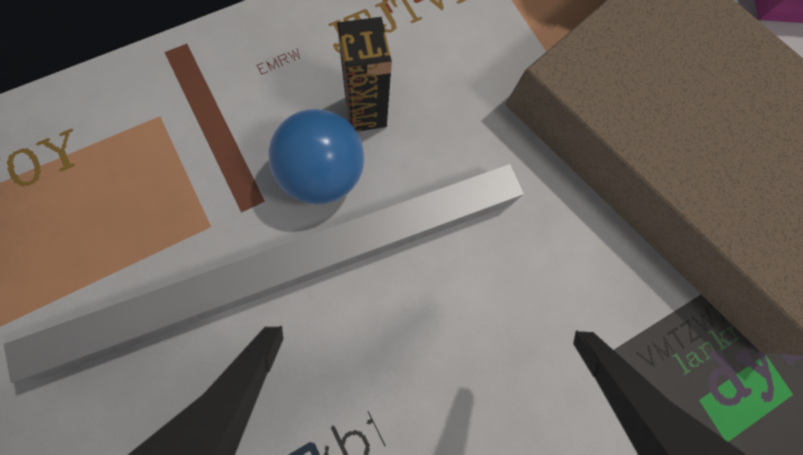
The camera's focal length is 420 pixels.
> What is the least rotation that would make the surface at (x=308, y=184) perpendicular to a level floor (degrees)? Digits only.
35
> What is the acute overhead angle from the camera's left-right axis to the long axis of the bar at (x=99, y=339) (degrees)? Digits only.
21
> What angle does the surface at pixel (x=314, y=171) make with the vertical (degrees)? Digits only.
53
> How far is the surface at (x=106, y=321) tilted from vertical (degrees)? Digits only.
90
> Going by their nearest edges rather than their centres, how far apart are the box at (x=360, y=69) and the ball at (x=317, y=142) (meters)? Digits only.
0.005
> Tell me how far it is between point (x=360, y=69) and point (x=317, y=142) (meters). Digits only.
0.031
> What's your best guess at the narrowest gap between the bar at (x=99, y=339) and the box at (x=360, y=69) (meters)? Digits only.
0.042
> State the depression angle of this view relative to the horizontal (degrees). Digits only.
76
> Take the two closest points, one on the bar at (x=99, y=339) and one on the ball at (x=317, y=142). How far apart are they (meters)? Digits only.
0.010
